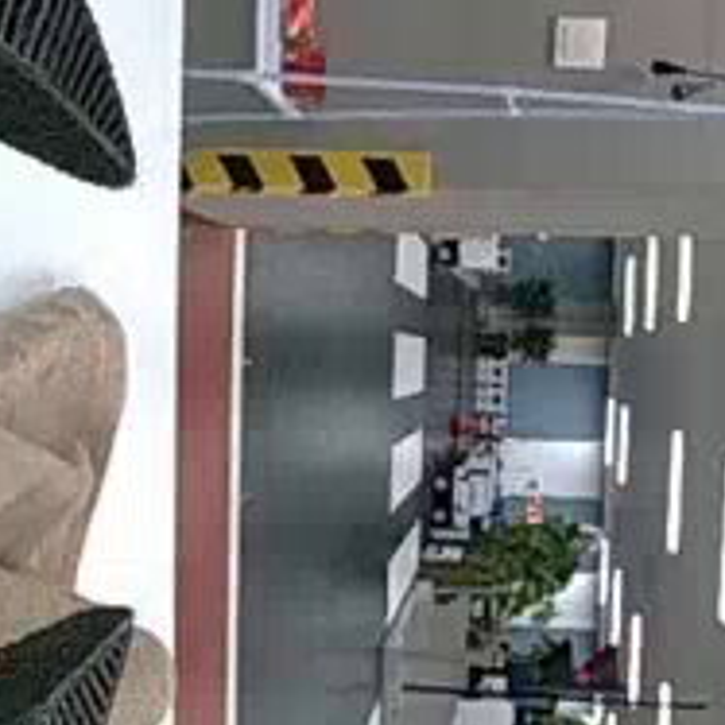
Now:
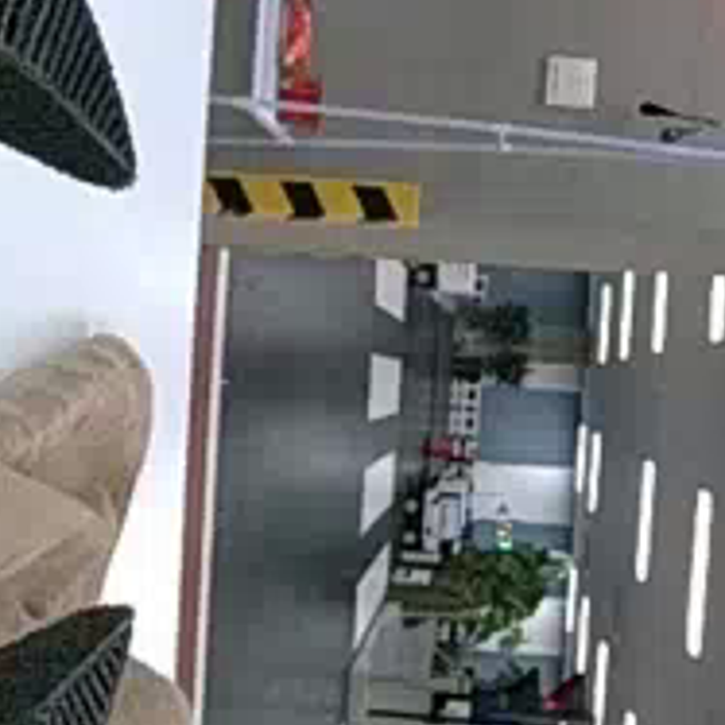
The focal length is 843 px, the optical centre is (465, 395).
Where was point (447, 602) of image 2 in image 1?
[479, 578]
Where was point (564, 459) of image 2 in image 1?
[593, 433]
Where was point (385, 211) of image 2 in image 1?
[396, 182]
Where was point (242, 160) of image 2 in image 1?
[250, 136]
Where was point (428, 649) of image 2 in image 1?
[462, 625]
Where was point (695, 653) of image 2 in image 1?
out of view
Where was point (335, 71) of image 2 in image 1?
[340, 42]
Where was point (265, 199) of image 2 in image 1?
[275, 175]
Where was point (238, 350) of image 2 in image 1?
[258, 333]
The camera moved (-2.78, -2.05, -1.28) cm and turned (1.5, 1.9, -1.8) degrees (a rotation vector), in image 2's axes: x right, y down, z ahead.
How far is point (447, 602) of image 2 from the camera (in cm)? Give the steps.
Match in image 1: (479, 578)
Lens distortion: small
With the camera's turn undone = (479, 578) rotated by (-1.5, -1.9, 1.8) degrees = (445, 601)
Parallax in x = 445 - 447 = -2 px, too small to triangulate
Depth ≈ 862.2 cm
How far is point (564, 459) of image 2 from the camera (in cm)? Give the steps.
Match in image 1: (593, 433)
Lens distortion: small
With the camera's turn undone = (593, 433) rotated by (-1.5, -1.9, 1.8) degrees = (563, 458)
Parallax in x = 563 - 564 = -1 px, too small to triangulate
Depth ≈ 979.0 cm
